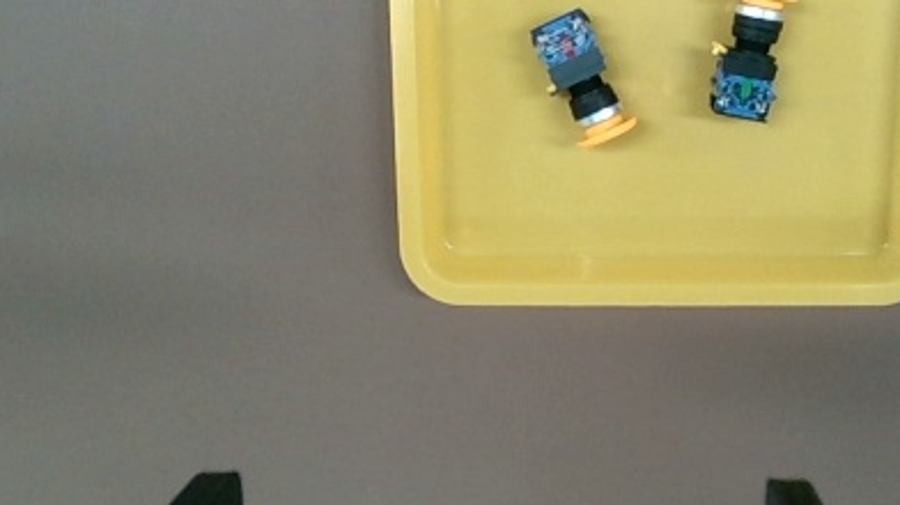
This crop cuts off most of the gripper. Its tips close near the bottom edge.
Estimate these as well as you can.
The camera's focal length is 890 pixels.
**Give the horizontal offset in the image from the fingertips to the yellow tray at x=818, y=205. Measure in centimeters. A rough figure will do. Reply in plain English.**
Measured left/right from the fingertips, the yellow tray at x=818, y=205 sits 17 cm to the right.

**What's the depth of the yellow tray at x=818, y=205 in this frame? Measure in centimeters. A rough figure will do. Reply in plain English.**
The depth at the yellow tray at x=818, y=205 is 56 cm.

